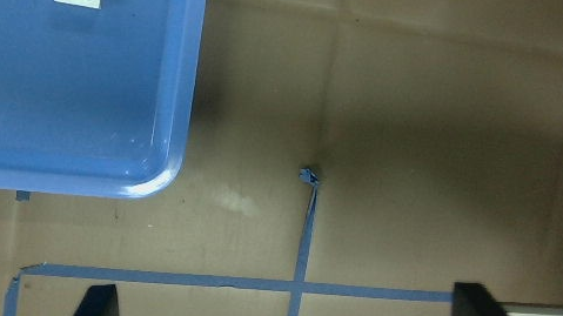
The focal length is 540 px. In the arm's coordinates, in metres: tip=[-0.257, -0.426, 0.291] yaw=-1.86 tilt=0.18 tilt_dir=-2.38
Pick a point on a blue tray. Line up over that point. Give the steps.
Blue tray: at (0, 86)
Going straight down, the gripper lands at: (202, 95)
Error right in the image ≈ -0.154 m
Error up in the image ≈ 0.015 m
Image right, in the arm's axes = (cos(yaw), sin(yaw)) = (cos(-1.86), sin(-1.86)) = (-0.285, -0.958)
Image up, in the arm's axes = (-sin(yaw), cos(yaw)) = (0.958, -0.285)
Move = error right × image right + error up × image up = -0.154 × (-0.285, -0.958) + 0.015 × (0.958, -0.285) = (0.058, 0.143) m
New position = tip + move = (-0.257, -0.426) + (0.058, 0.143) = (-0.199, -0.283) m
Distance to move = √(0.058² + 0.143²) = 0.154 m
Lined up before moving (within 0.02 m)? 0.154 ≥ 0.02, so no
